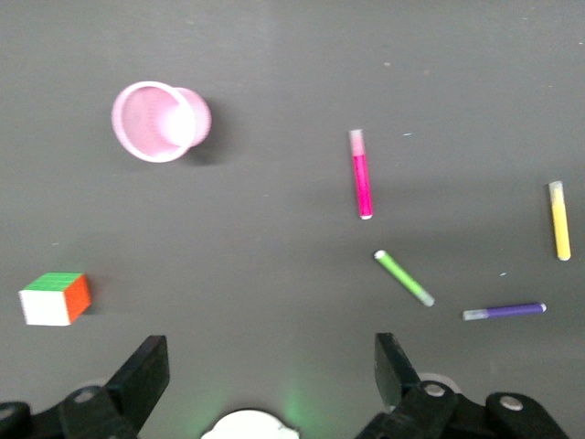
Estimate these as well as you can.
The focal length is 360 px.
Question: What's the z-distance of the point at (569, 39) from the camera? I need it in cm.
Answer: 46.1cm

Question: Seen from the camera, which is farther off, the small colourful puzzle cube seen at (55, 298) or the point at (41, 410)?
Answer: The point at (41, 410)

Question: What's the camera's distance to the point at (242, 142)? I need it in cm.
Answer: 50.5cm

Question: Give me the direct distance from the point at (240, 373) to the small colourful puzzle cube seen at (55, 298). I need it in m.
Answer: 0.328m

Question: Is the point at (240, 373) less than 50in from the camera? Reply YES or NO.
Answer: YES

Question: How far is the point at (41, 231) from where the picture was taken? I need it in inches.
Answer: 21.7in

